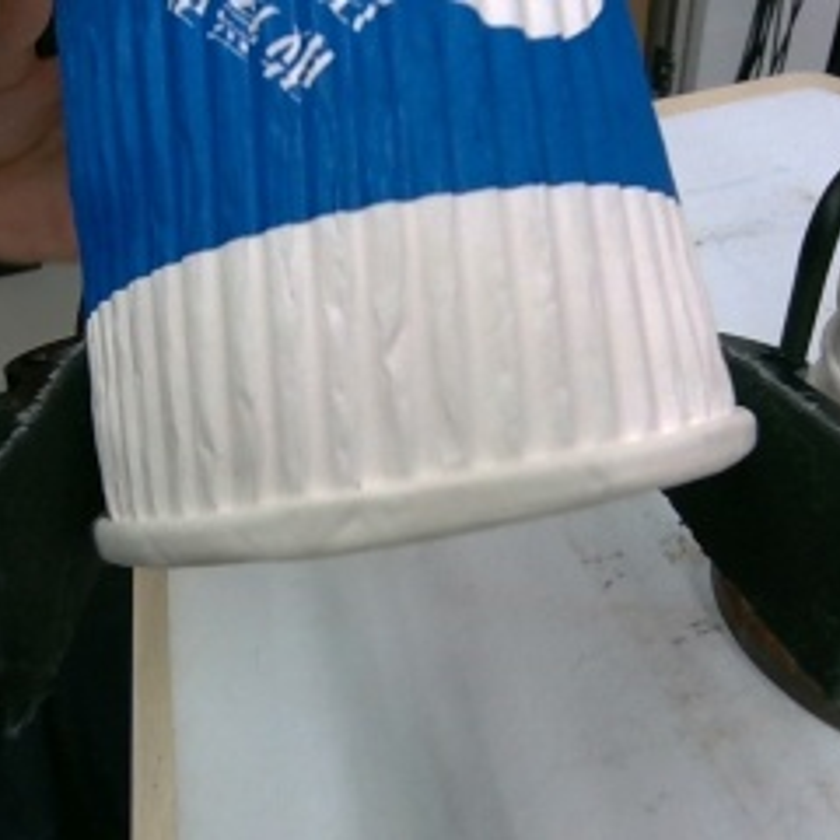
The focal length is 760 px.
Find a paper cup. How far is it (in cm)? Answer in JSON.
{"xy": [404, 358], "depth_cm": 6.6}
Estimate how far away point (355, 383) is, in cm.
6.6
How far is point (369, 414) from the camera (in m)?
0.066
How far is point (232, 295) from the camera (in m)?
0.069
